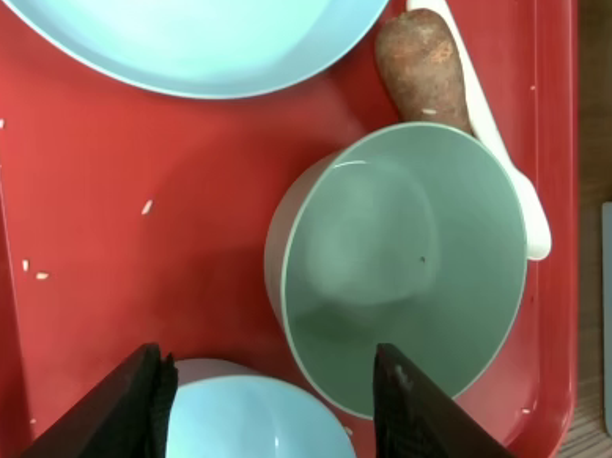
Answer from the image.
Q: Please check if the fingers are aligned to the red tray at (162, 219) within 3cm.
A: No.
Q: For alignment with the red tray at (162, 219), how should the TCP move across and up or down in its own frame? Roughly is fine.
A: Left: 4cm; down: 3cm.
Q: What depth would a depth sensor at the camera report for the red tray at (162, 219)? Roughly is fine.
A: 21cm.
